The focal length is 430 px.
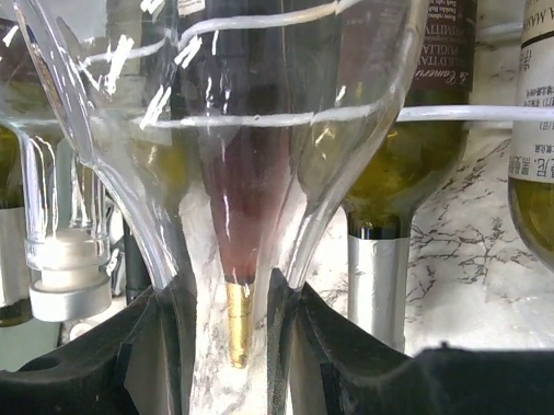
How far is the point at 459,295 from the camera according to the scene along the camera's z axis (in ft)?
0.767

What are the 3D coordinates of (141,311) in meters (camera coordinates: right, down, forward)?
(-0.033, 0.026, 0.103)

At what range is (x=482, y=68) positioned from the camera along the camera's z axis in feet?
0.705

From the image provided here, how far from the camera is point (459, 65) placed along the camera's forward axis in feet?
0.557

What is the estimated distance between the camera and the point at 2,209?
224 mm

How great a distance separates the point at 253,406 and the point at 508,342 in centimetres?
16.5

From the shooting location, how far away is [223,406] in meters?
0.112

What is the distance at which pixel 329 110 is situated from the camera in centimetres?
11.4

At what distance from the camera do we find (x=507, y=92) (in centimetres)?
21.0

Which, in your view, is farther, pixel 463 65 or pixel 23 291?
pixel 23 291

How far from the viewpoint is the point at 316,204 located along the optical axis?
0.385ft

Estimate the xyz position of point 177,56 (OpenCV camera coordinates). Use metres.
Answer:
(-0.024, -0.036, 0.102)

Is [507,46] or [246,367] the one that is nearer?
[246,367]

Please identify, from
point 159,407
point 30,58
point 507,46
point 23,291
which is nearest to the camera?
point 159,407

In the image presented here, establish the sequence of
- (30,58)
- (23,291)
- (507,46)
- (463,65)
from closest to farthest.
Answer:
(30,58) < (463,65) < (507,46) < (23,291)

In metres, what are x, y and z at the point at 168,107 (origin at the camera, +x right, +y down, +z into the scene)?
(-0.027, -0.024, 0.104)

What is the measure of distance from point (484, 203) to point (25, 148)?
0.213 metres

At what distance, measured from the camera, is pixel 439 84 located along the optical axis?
167 millimetres

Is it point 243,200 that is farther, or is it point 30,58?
point 30,58

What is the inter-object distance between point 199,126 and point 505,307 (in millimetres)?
192

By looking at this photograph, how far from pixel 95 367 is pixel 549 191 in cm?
14.3

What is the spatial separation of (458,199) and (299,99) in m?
0.150

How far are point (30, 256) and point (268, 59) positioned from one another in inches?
5.12
